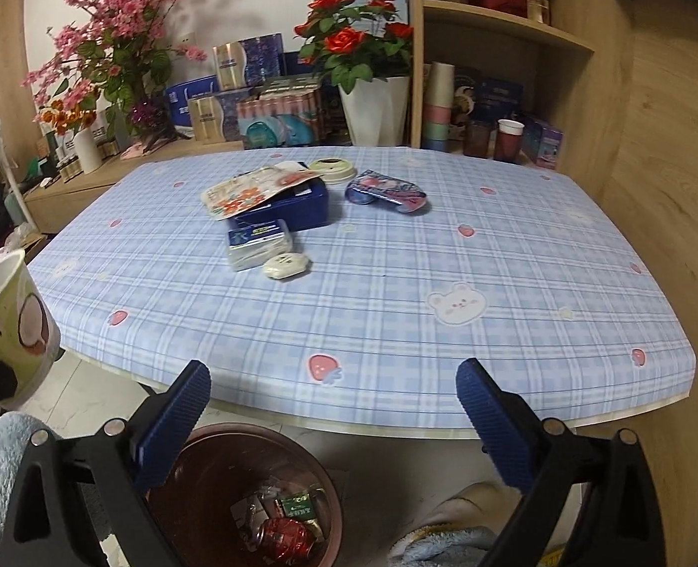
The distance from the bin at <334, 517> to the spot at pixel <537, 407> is twenty-five centimetres.
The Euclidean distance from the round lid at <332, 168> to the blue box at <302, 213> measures seventeen centimetres.
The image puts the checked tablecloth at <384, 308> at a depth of thirty centimetres.
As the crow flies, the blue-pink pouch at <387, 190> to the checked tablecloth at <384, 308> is twenty-one centimetres.
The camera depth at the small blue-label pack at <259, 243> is thirty-four centimetres.
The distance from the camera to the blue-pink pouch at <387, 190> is forty-four centimetres.
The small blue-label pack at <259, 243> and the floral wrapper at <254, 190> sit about ten centimetres from each other.
